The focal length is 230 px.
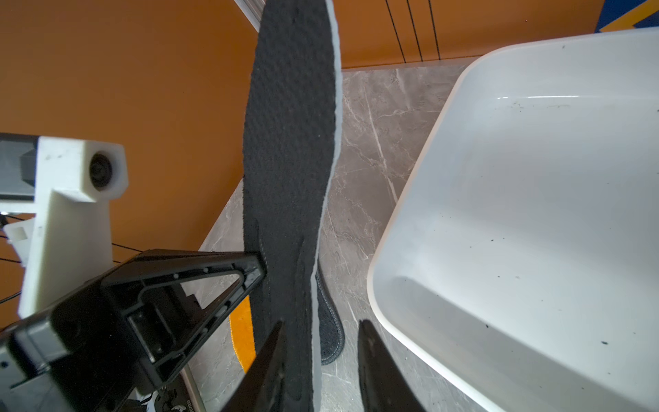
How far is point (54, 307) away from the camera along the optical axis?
0.319 ft

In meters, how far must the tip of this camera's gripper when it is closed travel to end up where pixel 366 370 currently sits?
0.025

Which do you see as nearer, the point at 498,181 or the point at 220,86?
the point at 498,181

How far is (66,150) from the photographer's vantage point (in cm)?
11.7

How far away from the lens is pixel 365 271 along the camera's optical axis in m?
0.343

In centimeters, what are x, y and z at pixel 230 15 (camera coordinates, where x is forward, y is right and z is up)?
(56.9, -22.8, 42.8)

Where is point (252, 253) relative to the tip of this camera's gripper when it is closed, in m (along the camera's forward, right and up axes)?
(0.049, -0.044, 0.021)

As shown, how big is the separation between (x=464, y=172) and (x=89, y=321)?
0.385m

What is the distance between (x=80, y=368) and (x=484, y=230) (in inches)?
14.03

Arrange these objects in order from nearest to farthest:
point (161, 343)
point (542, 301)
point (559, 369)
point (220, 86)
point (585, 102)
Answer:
1. point (161, 343)
2. point (559, 369)
3. point (542, 301)
4. point (585, 102)
5. point (220, 86)

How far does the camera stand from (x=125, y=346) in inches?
4.80

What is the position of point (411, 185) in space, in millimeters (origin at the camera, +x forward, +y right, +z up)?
(282, 108, 19)

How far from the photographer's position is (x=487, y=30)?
14.53 inches

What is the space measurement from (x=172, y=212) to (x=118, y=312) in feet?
1.792

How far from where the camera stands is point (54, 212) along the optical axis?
0.114 metres

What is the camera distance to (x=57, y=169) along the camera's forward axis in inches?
4.55

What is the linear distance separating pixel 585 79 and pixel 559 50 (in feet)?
0.151

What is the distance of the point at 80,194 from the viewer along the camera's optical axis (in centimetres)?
12.1

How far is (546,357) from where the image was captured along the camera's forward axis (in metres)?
0.214

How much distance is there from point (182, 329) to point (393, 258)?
228mm

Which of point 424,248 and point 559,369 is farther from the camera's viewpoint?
point 424,248

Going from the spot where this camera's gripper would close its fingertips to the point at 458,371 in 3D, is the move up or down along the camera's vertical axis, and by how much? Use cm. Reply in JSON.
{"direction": "down", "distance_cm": 8.4}

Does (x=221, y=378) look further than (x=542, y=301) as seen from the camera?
Yes

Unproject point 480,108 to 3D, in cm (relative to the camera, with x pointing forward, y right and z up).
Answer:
(33.3, 22.9, 12.6)

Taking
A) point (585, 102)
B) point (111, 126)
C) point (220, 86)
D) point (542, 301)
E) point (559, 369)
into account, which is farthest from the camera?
point (220, 86)

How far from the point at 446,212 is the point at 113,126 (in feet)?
2.113

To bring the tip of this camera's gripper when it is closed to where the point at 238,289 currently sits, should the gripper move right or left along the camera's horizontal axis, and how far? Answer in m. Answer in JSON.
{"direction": "left", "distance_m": 0.052}
